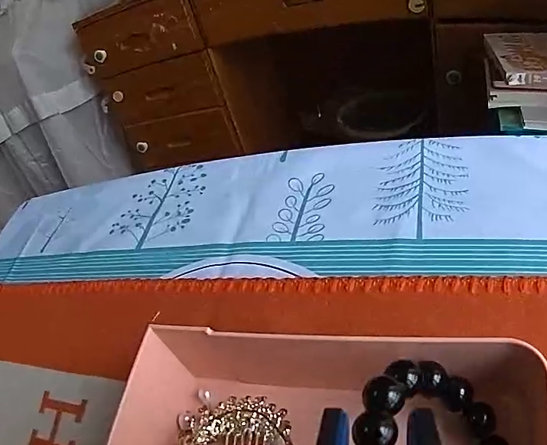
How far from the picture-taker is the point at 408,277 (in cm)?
24.8

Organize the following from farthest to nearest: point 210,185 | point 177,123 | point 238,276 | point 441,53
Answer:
point 177,123 > point 441,53 > point 210,185 > point 238,276

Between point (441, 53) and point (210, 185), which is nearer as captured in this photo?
point (210, 185)

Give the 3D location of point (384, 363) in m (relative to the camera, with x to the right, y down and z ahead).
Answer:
(0.046, 0.059, 0.185)

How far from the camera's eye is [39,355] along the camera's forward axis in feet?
0.999

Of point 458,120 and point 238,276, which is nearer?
point 238,276

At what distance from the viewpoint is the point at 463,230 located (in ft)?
0.867

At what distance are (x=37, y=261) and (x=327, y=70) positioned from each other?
1062 mm

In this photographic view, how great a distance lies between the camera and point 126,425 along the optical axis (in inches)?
7.36

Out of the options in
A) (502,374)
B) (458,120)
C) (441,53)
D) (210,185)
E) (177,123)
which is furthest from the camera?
(177,123)

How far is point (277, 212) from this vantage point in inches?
12.91

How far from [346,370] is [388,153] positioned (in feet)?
0.641

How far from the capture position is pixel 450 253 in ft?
0.836

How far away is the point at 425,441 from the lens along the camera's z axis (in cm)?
9.3

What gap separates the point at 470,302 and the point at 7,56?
1276 millimetres

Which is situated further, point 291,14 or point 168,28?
point 168,28

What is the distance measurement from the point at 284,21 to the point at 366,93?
43.8 centimetres

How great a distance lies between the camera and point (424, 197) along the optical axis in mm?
295

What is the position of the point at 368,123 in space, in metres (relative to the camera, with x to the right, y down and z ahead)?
(0.238, -0.261, 1.190)

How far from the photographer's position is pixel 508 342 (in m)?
0.154

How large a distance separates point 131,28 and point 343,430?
112.2cm

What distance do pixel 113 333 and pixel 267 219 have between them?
5.13 inches

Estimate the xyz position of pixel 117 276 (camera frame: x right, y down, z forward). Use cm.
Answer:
(-11.8, 3.6, 33.7)
